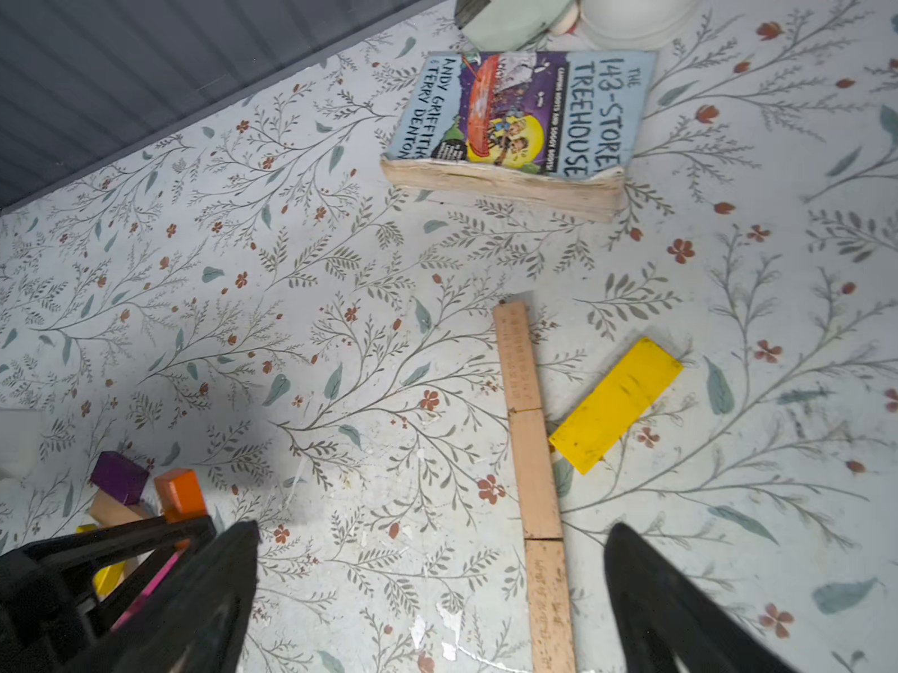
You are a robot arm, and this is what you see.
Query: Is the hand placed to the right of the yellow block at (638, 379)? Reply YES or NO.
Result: NO
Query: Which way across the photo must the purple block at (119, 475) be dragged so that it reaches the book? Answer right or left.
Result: right
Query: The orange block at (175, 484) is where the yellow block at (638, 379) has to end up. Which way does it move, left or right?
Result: left
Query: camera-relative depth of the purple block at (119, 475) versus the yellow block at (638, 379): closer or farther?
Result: farther
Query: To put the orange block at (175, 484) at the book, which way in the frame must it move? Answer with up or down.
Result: up
